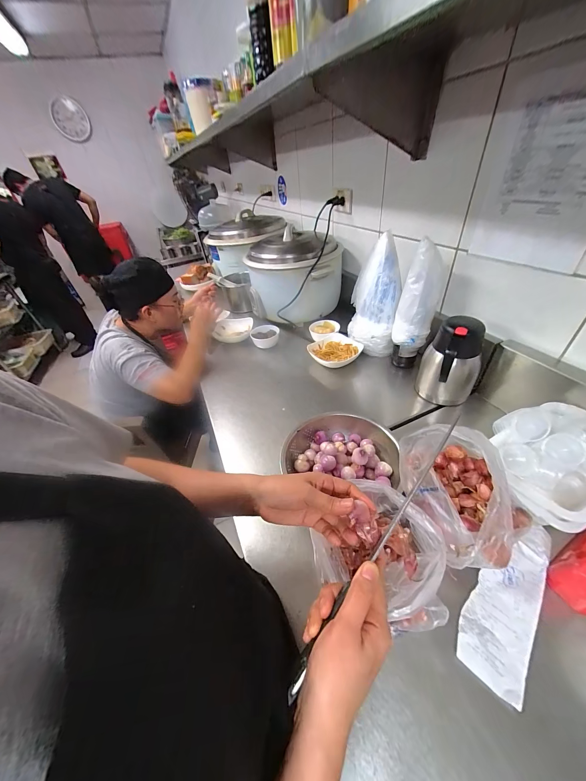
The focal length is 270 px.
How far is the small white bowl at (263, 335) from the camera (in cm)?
99.7
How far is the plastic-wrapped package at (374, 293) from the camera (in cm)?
80.6
